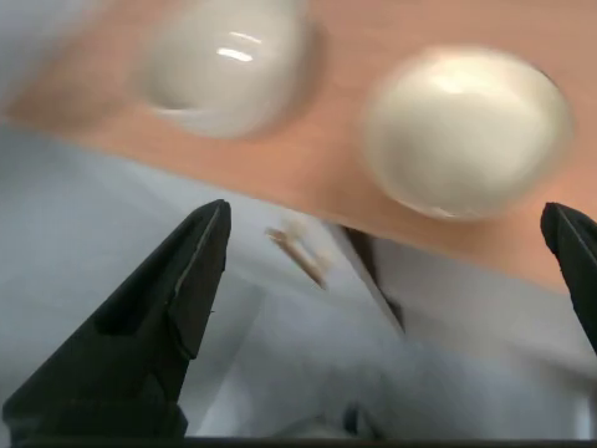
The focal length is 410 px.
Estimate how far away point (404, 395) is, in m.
0.955
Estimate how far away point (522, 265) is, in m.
0.254
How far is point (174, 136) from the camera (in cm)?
39.7
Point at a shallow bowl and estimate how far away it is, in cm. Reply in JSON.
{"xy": [468, 131], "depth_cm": 30.9}
